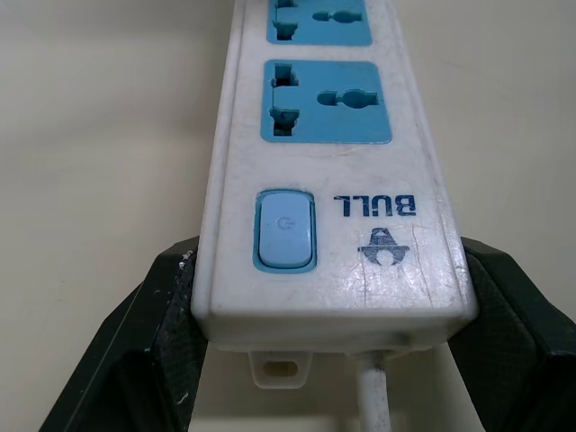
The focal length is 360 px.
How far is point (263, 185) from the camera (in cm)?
8.2
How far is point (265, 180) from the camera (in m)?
0.083
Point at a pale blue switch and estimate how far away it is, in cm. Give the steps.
Position in the image: (285, 231)
Opposite edges: (260, 229), (311, 229)
Apparent span = 311 - 260 = 51 px
True span ~ 1.1 cm
Distance = focal length * true span / apparent span = 360 * 1.1 / 51 = 7.8 cm
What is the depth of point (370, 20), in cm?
11.8
